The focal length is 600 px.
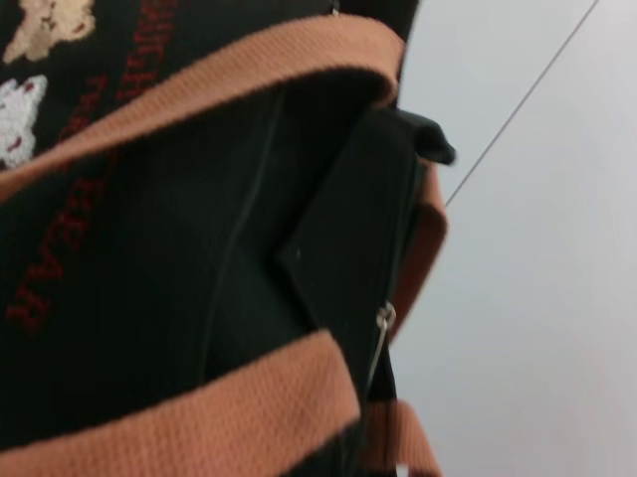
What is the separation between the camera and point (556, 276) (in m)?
0.548

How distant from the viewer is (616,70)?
23.28 inches

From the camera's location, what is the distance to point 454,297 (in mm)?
581

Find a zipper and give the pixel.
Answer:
(374, 364)

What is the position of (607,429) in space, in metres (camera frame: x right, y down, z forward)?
(0.226, 0.153, 0.488)

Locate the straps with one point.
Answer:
[199, 416]

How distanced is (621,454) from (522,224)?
21.6 centimetres

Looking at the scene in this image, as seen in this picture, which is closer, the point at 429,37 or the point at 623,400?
the point at 623,400

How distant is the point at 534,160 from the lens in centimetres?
59.8

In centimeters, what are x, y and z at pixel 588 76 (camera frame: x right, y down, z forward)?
(26.0, -16.2, 60.2)

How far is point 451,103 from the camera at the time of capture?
0.655 meters

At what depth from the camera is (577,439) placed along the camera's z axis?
49.5 centimetres

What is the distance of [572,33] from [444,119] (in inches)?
5.96

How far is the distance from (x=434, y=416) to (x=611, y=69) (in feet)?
1.236

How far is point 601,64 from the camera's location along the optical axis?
0.599 meters

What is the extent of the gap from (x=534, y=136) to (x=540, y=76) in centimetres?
6.6

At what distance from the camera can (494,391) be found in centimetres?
53.4
